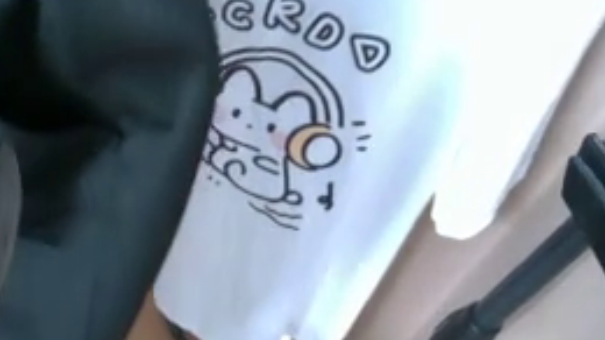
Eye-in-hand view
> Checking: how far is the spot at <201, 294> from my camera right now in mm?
approx. 961 millimeters
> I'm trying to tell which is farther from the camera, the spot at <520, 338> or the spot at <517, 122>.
the spot at <520, 338>
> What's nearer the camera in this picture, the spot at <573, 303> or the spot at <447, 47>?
the spot at <447, 47>
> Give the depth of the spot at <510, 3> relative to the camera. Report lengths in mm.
approx. 618 millimeters
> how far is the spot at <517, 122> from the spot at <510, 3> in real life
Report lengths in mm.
approx. 120 millimeters
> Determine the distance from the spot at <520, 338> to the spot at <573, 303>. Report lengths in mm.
approx. 100 millimeters
